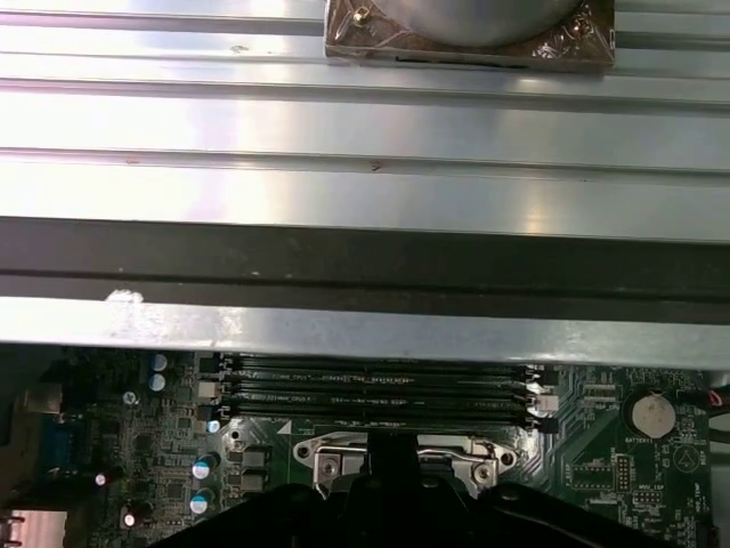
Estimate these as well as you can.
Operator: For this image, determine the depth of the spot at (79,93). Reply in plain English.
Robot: The spot at (79,93) sits about 25.0 cm away.
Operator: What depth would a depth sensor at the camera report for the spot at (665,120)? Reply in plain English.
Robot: 25.0 cm or so.
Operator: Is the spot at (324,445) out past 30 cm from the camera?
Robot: no
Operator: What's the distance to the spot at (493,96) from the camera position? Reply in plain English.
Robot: Its depth is about 25.2 cm.
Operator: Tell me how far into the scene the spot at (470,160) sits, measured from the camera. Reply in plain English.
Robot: The depth is 24.9 cm.
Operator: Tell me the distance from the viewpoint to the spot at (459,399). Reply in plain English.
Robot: 20.9 cm or so.
